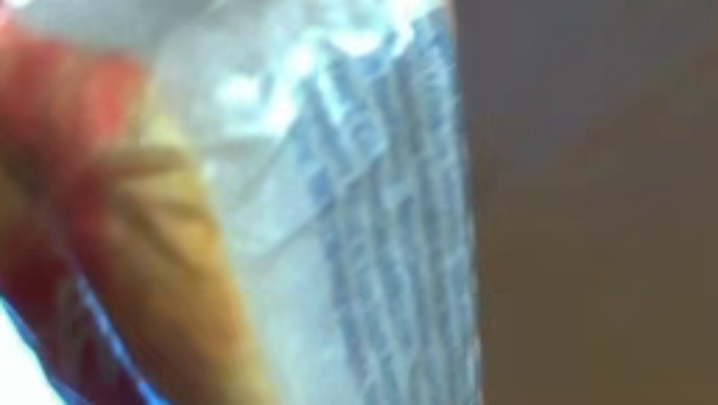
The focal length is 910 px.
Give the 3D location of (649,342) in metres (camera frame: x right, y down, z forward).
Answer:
(0.079, 0.038, 0.241)

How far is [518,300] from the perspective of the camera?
9.86 inches

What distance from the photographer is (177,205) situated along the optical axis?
0.062 meters

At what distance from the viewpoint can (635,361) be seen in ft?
0.804

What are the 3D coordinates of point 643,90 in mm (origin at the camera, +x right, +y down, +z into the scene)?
(67, -26, 211)

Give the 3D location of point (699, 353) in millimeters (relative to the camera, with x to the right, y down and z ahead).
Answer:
(91, 40, 237)

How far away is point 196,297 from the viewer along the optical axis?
63 mm

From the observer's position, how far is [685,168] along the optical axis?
0.216 meters

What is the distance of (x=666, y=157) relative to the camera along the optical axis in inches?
8.51

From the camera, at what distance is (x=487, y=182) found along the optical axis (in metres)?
0.238

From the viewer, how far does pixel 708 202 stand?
8.56 inches

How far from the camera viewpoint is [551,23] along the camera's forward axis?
213mm
